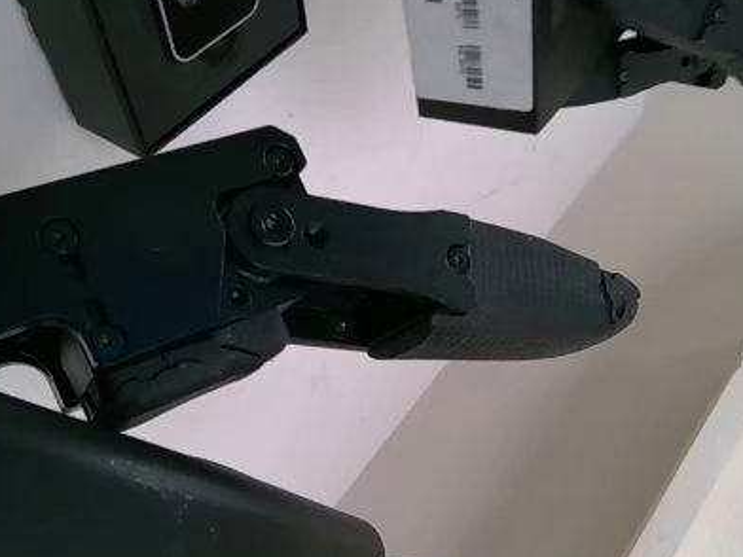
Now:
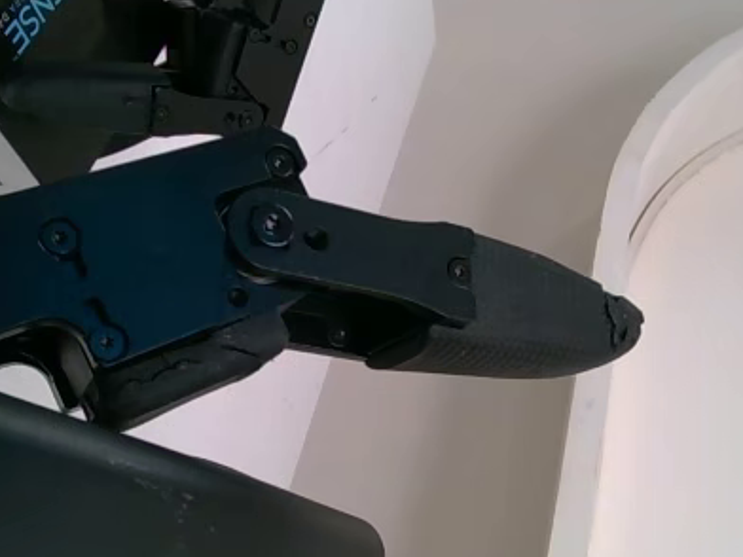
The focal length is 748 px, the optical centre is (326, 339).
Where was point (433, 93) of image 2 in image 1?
[613, 165]
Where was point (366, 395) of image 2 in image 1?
[444, 441]
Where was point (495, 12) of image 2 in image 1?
[707, 103]
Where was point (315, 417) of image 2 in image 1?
[386, 445]
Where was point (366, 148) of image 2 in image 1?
[528, 202]
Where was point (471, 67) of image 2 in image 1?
[662, 151]
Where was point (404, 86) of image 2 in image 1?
[587, 150]
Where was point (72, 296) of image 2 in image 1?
on the gripper
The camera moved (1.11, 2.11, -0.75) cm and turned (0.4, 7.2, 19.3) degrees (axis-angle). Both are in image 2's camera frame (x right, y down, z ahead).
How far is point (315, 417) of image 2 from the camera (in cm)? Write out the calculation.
Same point in image 1: (386, 445)
Lens distortion: small
Without the rotation = (386, 445) rotated by (-0.4, -7.2, -19.3) degrees = (326, 440)
Disparity in y = 440 - 417 = 23 px
Pixels from centre = 440 - 339 = 101 px
Depth = (focal length · move down - pixels from centre · move ahead) / disparity = (748 · 2.11 - 101 · (-0.75)) / 23 = (1578.28 - (-75.75)) / 23 = 1654.03 / 23 = 71.9 cm
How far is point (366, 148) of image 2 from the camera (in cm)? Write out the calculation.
Same point in image 1: (528, 202)
Lens distortion: small
Without the rotation = (528, 202) rotated by (-0.4, -7.2, -19.3) degrees = (378, 168)
Disparity in y = 168 - 148 = 20 px
Pixels from centre = 168 - 339 = -171 px
Depth = (focal length · move down - pixels from centre · move ahead) / disparity = (748 · 2.11 - (-171) · (-0.75)) / 20 = (1578.28 - 128.25) / 20 = 1450.03 / 20 = 72.5 cm
